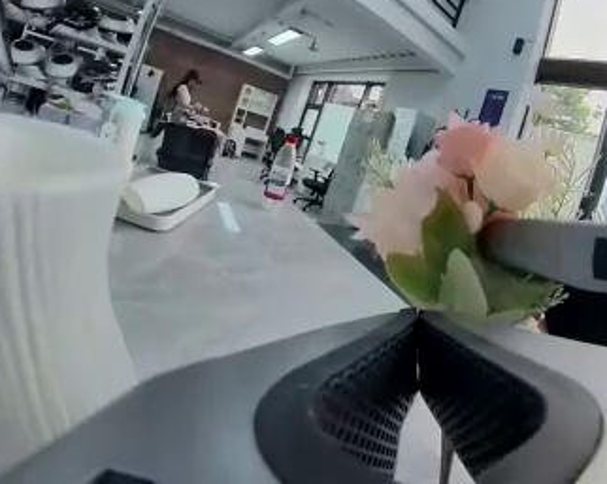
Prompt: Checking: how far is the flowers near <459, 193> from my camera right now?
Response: 0.13m

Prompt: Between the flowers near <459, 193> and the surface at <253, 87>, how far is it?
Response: 7.41m

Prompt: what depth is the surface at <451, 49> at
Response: 2.73m

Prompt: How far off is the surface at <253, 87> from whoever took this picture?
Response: 6.47m

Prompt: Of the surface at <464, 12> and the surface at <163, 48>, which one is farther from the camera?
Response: The surface at <163, 48>

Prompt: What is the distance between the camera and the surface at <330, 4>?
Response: 2.93m

